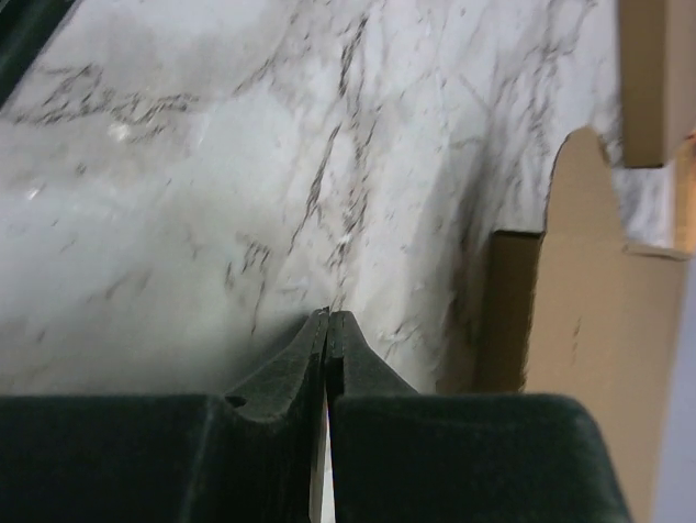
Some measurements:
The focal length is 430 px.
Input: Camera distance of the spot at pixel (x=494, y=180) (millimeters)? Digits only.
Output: 227
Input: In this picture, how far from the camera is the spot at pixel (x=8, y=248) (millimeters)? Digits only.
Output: 93
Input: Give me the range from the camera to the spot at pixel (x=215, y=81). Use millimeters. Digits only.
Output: 120
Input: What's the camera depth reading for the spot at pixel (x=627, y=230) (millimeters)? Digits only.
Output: 400
